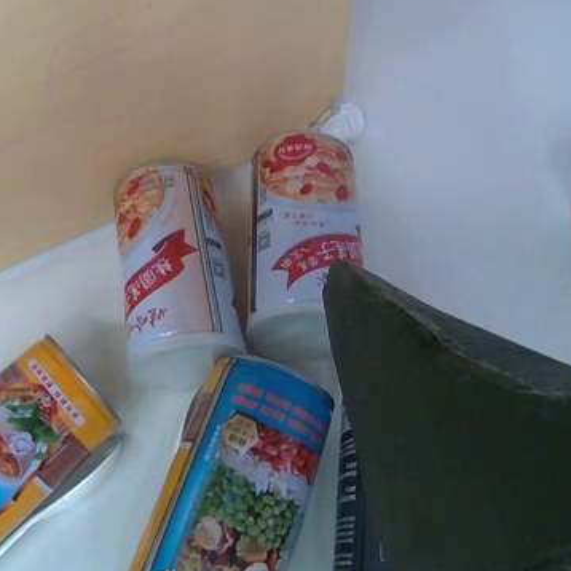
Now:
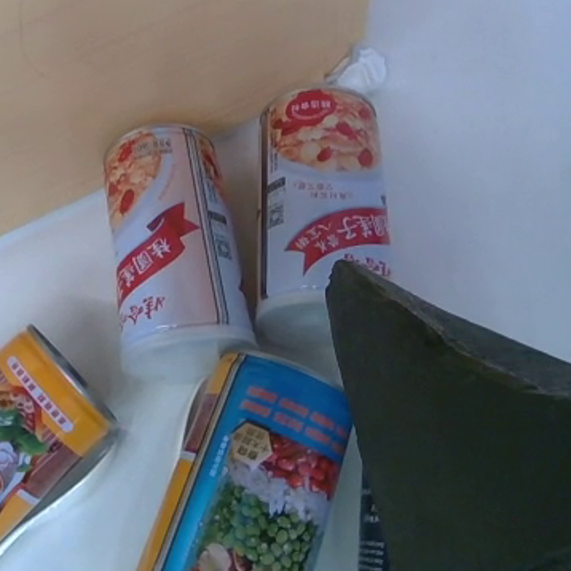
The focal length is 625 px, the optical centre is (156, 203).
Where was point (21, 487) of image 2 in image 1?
[37, 474]
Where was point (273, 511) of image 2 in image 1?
[259, 490]
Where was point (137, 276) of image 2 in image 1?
[143, 291]
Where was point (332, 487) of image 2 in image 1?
[312, 473]
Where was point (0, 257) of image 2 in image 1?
[22, 279]
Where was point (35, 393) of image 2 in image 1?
[52, 389]
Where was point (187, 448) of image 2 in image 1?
[185, 439]
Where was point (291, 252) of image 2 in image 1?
[276, 271]
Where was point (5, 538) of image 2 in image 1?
[22, 523]
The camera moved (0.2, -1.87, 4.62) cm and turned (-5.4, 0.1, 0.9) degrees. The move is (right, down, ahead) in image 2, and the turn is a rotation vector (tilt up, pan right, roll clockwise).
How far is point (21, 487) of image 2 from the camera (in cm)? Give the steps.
In image 1: (37, 474)
Lens distortion: small
Corrected for the turn = (37, 474) rotated by (5.4, -0.1, -0.9) degrees = (44, 408)
Disparity in y = 408 - 487 = -79 px
Pixels from centre = 408 - 203 = 205 px
Depth = (focal length × move down - pixels from centre × move ahead) / disparity = (625 × (-1.87) - 205 × 4.62) / (-79) = (-1168.75 - 947.1) / (-79) = -2115.85 / (-79) = 26.8 cm
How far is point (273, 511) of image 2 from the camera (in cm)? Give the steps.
In image 1: (259, 490)
Lens distortion: small
Corrected for the turn = (259, 490) rotated by (5.4, -0.1, -0.9) degrees = (258, 420)
Disparity in y = 420 - 511 = -91 px
Pixels from centre = 420 - 203 = 217 px
Depth = (focal length × move down - pixels from centre × move ahead) / disparity = (625 × (-1.87) - 217 × 4.62) / (-91) = (-1168.75 - 1002.54) / (-91) = -2171.29 / (-91) = 23.9 cm
